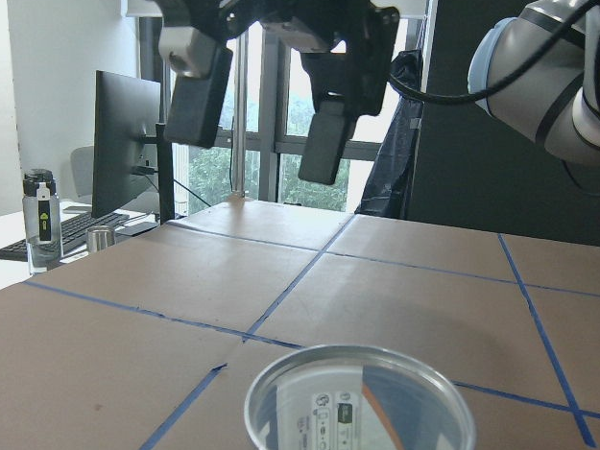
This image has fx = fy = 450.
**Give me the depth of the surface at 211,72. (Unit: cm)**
It's 18.9 cm away.

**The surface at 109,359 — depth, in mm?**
The camera is 530 mm from the surface at 109,359.

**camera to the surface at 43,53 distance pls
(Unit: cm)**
215.7 cm from the camera.

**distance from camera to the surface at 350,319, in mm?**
Looks like 671 mm.

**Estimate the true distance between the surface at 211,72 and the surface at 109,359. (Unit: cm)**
Looks like 45.0 cm.

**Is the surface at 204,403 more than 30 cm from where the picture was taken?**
yes

